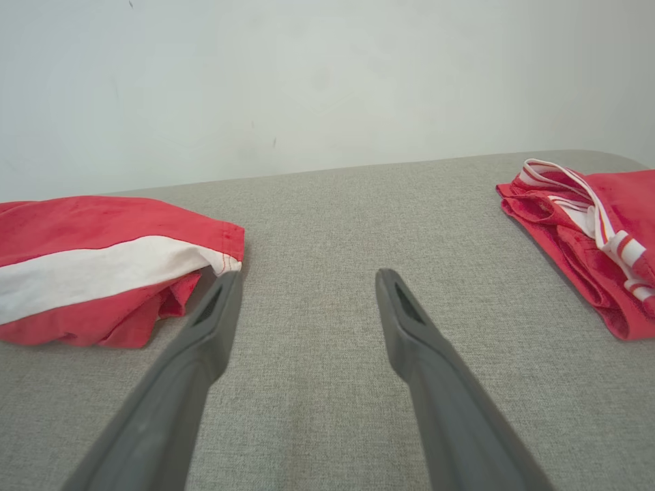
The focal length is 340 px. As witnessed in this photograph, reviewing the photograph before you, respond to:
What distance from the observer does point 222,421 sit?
0.173 meters

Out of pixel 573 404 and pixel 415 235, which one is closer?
pixel 573 404

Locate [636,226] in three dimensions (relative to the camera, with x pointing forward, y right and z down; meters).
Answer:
(0.233, 0.215, -0.013)

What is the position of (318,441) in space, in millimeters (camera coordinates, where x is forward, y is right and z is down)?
(160, -4, 98)

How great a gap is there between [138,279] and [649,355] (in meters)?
0.299

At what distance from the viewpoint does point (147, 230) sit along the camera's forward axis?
0.761ft

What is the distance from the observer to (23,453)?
17.1 centimetres

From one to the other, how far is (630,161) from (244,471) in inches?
22.15

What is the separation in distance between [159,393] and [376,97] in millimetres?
608

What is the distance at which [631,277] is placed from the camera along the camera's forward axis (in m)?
0.200

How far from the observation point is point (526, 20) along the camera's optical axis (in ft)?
1.721

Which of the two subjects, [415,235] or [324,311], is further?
[415,235]

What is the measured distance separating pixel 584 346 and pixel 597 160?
14.10 inches

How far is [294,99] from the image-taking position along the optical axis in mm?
599

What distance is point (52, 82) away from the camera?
1.957 ft

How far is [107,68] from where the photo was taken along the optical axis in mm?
583

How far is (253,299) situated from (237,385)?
0.067m

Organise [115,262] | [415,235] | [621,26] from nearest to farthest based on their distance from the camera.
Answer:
[115,262], [415,235], [621,26]

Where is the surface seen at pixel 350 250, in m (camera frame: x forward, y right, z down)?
(0.277, 0.019, 0.004)

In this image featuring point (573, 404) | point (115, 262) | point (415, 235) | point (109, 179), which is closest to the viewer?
point (573, 404)

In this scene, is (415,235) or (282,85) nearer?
(415,235)

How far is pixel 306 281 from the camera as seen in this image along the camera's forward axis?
0.251 metres

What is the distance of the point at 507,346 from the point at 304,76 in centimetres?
53.6
